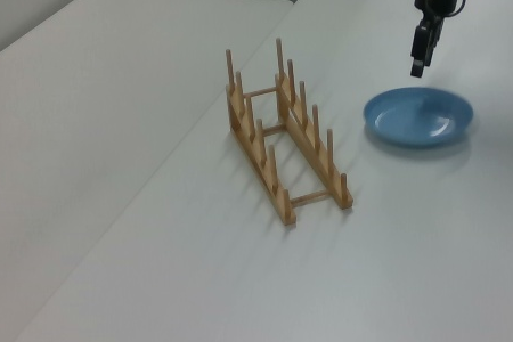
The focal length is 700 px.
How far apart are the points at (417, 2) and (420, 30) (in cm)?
5.9
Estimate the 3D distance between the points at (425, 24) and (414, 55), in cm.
5.8
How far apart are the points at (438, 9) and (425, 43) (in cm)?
6.4
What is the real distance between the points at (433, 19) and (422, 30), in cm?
3.6
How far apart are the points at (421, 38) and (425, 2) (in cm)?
6.4
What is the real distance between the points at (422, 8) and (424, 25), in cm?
3.2
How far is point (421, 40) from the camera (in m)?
1.248
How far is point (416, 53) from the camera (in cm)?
126.4
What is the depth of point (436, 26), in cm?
127.1
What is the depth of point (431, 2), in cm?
123.7
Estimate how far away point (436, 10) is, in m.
1.241
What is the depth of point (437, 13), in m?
1.243
